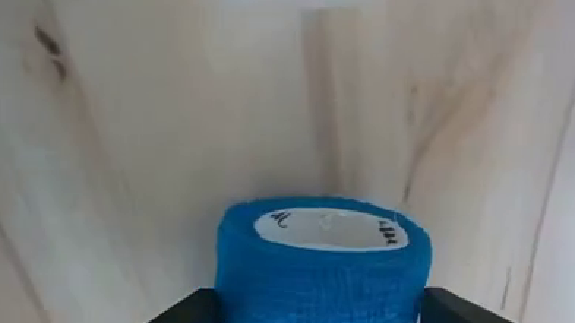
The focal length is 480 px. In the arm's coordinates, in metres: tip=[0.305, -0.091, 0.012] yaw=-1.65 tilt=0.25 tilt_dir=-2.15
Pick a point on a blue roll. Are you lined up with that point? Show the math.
Blue roll: pixel (319, 317)
Going straight down, the gripper lands at: (319, 305)
Offset right in the picture ≈ -0.004 m
Offset up in the picture ≈ 0.006 m (as if seen from straight overhead; perspective puts the point's pixel below the landing spot)
Picture right, in the arm's axes = (cos(yaw), sin(yaw)) = (cos(-1.65), sin(-1.65)) = (-0.079, -0.997)
Picture up, in the arm's axes = (-sin(yaw), cos(yaw)) = (0.997, -0.079)
Move = offset right × picture right + offset up × picture up = -0.004 × (-0.079, -0.997) + 0.006 × (0.997, -0.079) = (0.006, 0.004) m
Goal = tip + move = (0.305, -0.091) + (0.006, 0.004) = (0.311, -0.087) m
Distance to move = √(0.006² + 0.004²) = 0.007 m
Lined up (within 0.02 m)? 0.007 < 0.02, so yes
